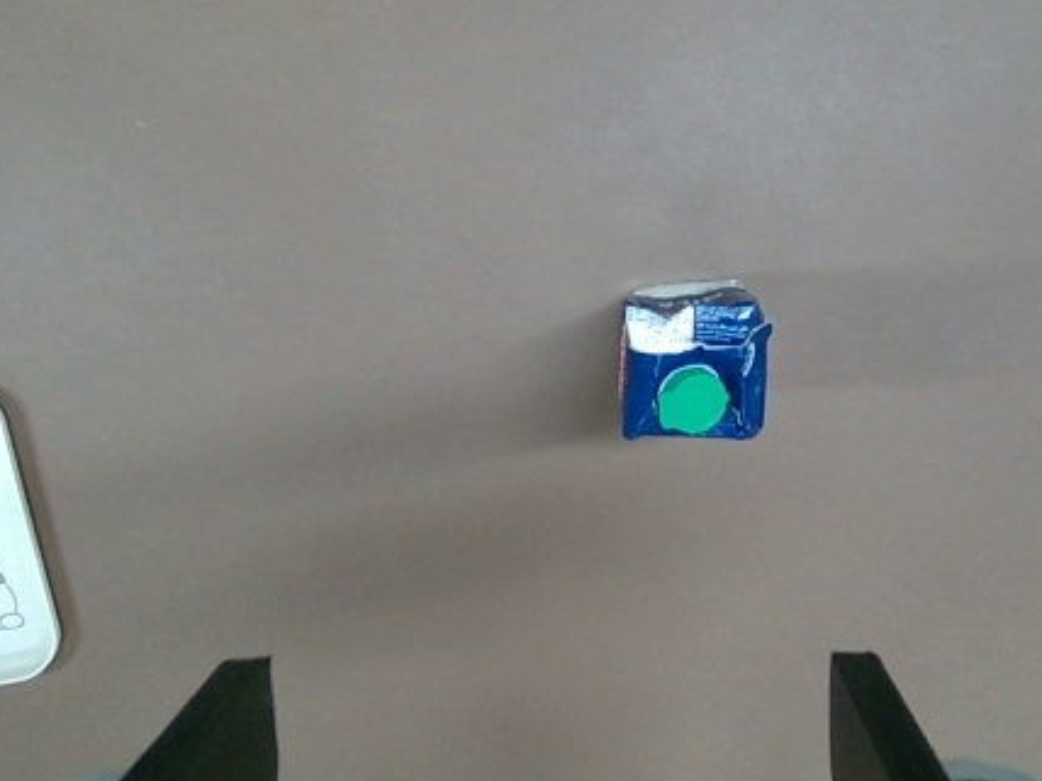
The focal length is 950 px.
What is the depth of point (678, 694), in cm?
67.2
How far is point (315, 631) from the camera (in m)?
0.68
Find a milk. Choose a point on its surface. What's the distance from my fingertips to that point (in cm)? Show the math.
Where the fingertips would meet: pixel (552, 670), depth ≈ 16.4 cm
Milk: pixel (695, 363), depth ≈ 45.0 cm
Ahead = object depth - fingertip depth = 45.0 - 16.4 = 28.6 cm
Right of the fingertips ≈ 4.9 cm
Down from the fingertips ≈ -4.3 cm
Total distance = √(ahead² + right² + down²) = √(28.6² + 4.9² + (-4.3)²) = 29.3 cm
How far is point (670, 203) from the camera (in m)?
0.64
